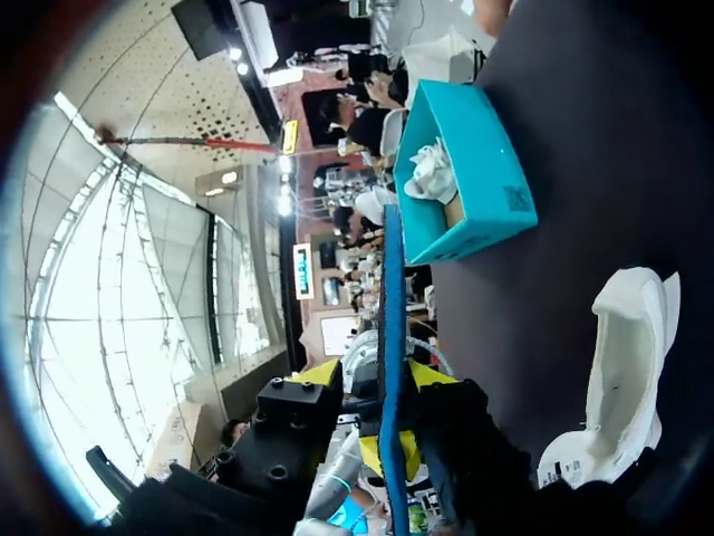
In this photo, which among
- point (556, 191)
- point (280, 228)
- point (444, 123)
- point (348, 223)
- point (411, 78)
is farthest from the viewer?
point (280, 228)

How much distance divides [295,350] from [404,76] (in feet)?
25.384

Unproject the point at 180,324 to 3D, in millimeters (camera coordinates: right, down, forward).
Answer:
(-4513, 1160, 4025)

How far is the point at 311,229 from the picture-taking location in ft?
22.594

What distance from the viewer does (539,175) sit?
27.3 cm

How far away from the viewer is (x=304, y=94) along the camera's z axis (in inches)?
188.45

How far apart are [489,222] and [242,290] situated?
7.165m

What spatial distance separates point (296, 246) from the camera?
22.902ft

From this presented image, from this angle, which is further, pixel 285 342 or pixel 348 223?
pixel 285 342

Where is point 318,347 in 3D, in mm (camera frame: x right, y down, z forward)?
(-1755, 2339, 7139)

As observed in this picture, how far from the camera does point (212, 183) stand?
16.950 feet

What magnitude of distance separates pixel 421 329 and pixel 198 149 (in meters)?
7.202

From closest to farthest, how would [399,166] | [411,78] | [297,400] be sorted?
1. [297,400]
2. [399,166]
3. [411,78]

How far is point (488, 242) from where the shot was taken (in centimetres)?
43.1

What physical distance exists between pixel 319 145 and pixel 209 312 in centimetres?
536.0

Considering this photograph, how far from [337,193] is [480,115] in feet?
15.426

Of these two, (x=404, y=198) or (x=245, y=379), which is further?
(x=245, y=379)

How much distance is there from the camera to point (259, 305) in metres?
6.696

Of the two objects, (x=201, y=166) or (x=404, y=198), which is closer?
(x=404, y=198)

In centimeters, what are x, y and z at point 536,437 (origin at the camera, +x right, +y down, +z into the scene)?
(30.3, 30.3, 27.8)

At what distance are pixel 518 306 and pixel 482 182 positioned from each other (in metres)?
0.240

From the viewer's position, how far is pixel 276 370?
651.1 centimetres

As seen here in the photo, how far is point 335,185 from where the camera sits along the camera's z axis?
448.7 centimetres
